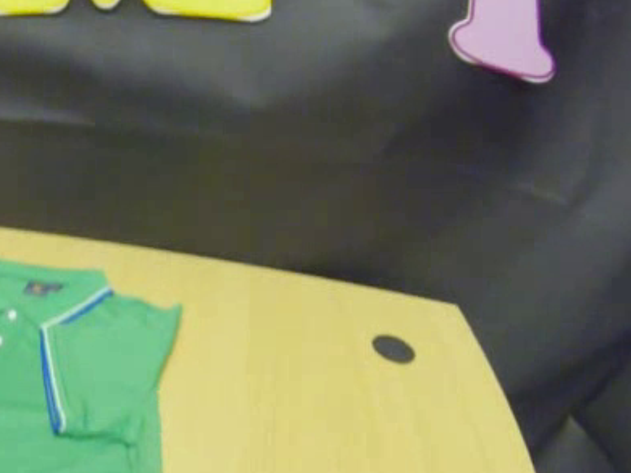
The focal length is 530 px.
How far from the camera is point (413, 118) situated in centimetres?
65.2

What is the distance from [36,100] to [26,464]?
504 millimetres

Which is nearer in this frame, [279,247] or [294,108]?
[294,108]

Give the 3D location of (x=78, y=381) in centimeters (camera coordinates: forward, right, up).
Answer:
(39.5, -20.1, -14.3)

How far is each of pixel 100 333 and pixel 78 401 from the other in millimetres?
116

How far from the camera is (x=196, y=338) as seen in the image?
521 mm

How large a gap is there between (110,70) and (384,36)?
1.133 ft

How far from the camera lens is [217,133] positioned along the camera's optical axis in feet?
2.062

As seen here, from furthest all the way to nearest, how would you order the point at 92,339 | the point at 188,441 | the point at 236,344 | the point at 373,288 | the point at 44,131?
the point at 373,288
the point at 44,131
the point at 236,344
the point at 92,339
the point at 188,441

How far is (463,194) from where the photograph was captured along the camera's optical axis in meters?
0.703

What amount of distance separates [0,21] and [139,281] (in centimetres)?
42.5

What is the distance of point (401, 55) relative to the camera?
2.018 ft

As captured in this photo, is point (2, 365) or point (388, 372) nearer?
point (2, 365)

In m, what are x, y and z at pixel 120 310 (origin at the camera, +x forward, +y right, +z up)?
(0.525, -0.211, -0.091)

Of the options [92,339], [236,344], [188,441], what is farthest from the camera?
[236,344]

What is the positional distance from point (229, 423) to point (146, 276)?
10.91 inches

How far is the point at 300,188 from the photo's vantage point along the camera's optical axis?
0.676 meters

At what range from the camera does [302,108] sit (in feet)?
2.061

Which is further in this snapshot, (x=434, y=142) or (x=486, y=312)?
(x=486, y=312)

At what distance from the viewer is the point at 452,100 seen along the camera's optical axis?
646 millimetres

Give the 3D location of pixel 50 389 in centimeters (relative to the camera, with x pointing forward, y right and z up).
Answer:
(37.5, -21.8, -14.7)

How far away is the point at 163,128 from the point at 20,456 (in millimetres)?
463

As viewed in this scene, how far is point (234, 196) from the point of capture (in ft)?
2.194
